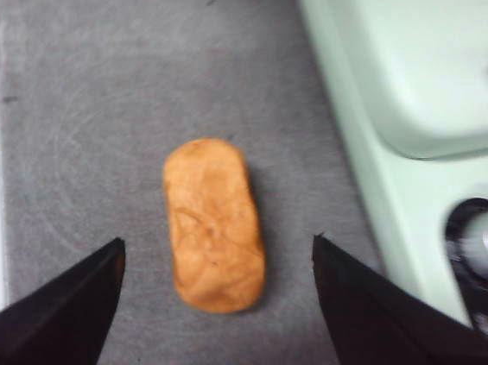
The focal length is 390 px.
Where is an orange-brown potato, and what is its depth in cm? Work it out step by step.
Location: (218, 254)
Endpoints: (205, 139), (223, 312)
Size in pixels = sqrt((223 - 205)**2 + (312 - 139)**2) = 174 px
True size ~ 9.0 cm
Distance = focal length * true size / size in pixels = 390 * 9.0 / 174 = 20.2 cm
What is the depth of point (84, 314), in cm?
9.2
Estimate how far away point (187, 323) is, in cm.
21.8
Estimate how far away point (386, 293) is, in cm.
8.6
